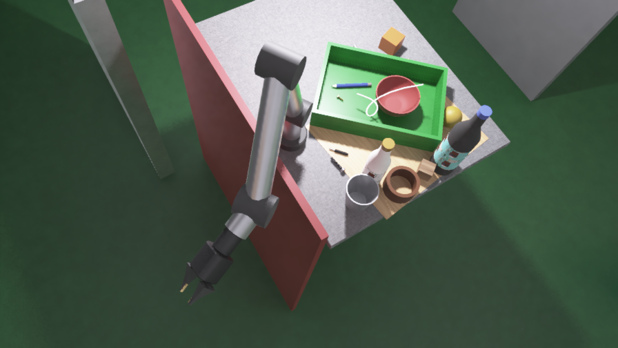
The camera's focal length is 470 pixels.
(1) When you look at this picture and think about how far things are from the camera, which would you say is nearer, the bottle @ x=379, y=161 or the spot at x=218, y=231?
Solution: bottle @ x=379, y=161
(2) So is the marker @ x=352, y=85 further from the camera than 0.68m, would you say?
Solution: yes
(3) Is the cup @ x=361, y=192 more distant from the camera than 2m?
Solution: no
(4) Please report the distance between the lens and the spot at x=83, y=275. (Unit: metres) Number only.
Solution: 2.08
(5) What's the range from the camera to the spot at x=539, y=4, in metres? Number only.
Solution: 2.36
